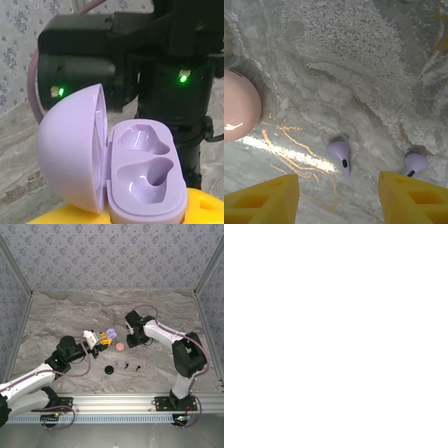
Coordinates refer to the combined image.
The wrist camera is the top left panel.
How far into the scene is the spot at x=105, y=198, counting from the camera? Roughly is fine. Say it as you would aloud.
Answer: Eight centimetres
Tell me the distance from the camera to the lilac charging case at pixel x=145, y=181. Roughly is fine. Say it as you would aloud.
Answer: Eight centimetres
What's the distance from my viewpoint to the spot at x=206, y=57? Roughly is fine. Say it as you would aloud.
Answer: Eighteen centimetres
From the camera's point of view, which is nearer: the spot at x=71, y=75 or the spot at x=169, y=157?
Answer: The spot at x=169, y=157
